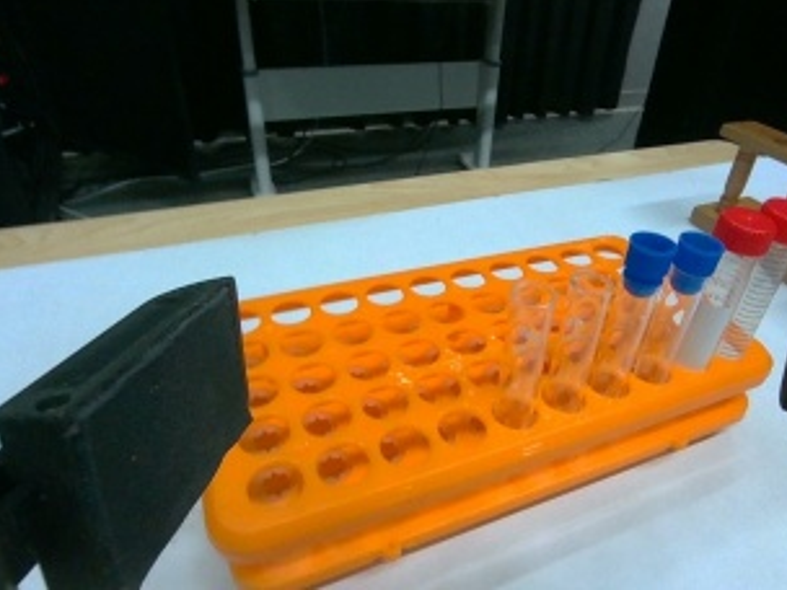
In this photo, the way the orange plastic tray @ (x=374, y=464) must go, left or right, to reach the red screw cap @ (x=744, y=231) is right.
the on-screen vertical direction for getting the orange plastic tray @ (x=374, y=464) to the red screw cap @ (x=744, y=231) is up
